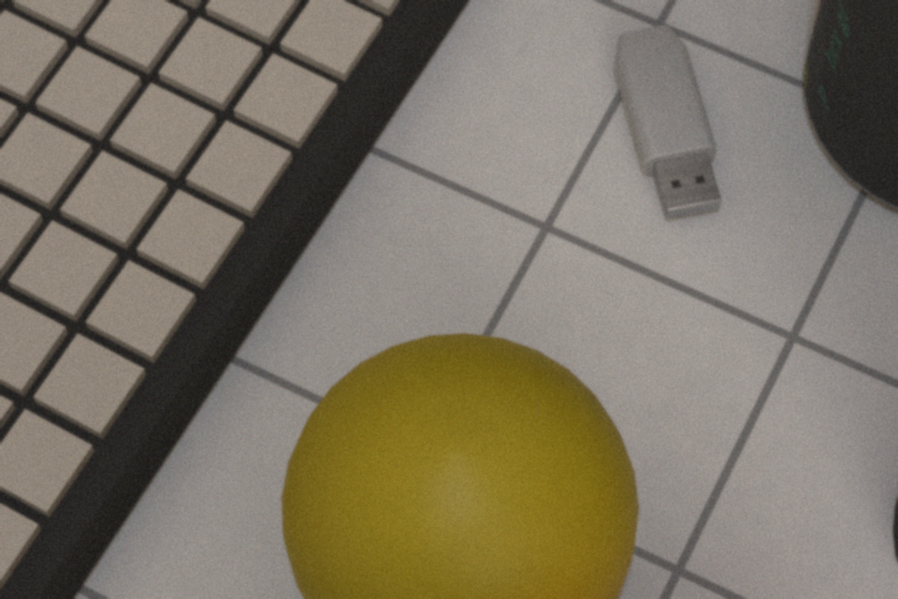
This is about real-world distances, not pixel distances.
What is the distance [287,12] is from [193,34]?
0.069ft

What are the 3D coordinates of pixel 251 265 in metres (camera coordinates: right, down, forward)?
(-0.041, -0.007, 0.465)

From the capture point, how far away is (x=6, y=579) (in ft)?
1.430

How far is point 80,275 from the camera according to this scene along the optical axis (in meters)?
0.461

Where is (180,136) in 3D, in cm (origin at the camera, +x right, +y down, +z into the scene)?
(-5.7, -3.5, 47.5)

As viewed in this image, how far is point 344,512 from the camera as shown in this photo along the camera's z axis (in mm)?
394

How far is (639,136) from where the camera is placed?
0.485m

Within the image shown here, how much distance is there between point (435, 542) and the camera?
0.388 metres

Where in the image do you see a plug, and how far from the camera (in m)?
[668,119], 0.485 m

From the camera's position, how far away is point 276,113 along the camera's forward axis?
0.477 m

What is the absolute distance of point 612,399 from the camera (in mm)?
467

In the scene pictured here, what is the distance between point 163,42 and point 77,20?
0.020m

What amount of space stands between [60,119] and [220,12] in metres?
0.042

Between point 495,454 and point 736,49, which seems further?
point 736,49

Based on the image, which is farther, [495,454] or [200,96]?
[200,96]

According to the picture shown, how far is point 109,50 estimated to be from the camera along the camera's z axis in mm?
486

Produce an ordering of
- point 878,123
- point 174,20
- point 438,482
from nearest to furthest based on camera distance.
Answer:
point 438,482
point 878,123
point 174,20
